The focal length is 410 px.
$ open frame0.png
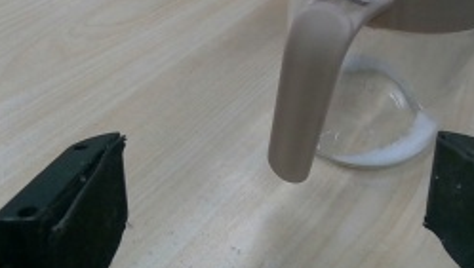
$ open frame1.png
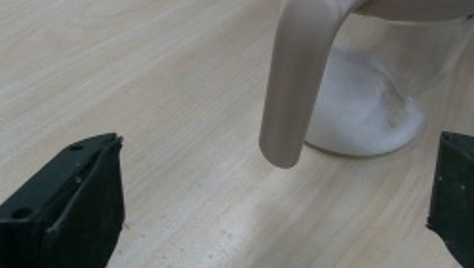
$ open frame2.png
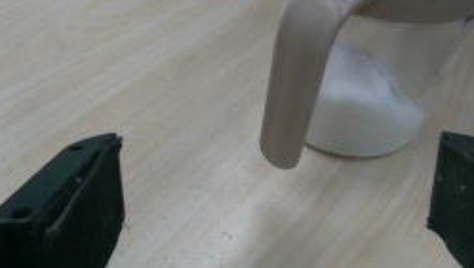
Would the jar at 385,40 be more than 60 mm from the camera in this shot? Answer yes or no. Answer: Yes.
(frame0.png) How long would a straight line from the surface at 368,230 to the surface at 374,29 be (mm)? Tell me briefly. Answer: Approximately 83 mm.
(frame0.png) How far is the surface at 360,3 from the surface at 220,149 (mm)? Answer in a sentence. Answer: It comes to 101 mm.
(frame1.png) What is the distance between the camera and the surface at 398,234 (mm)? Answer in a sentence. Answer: I'd estimate 169 mm.
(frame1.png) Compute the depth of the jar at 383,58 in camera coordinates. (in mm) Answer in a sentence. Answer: That's 155 mm.
